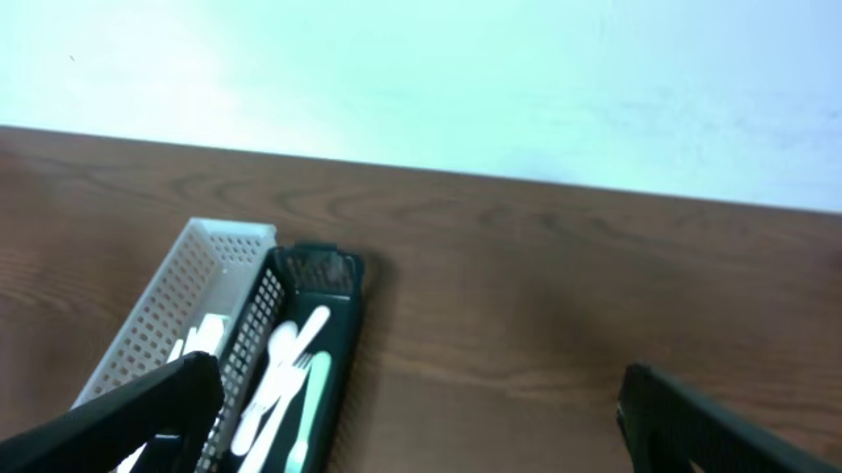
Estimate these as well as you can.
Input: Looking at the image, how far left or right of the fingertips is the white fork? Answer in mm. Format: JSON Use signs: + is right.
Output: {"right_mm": -147}
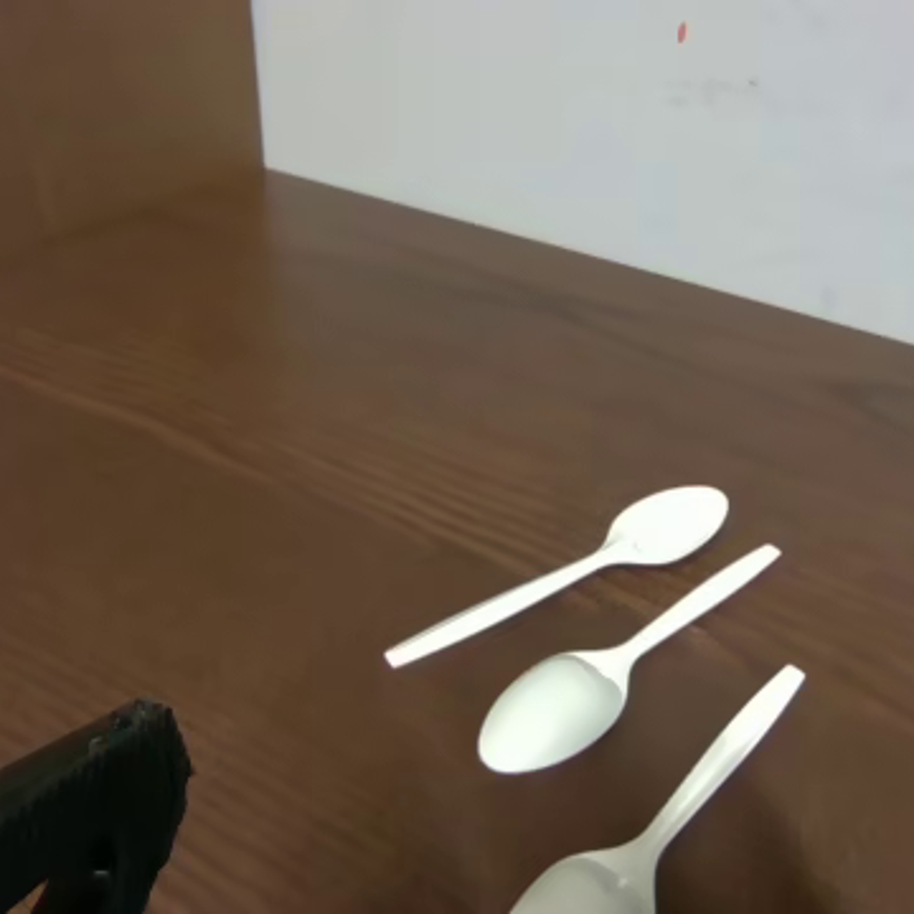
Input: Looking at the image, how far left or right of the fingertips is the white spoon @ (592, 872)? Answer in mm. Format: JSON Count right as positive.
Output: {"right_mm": 10}
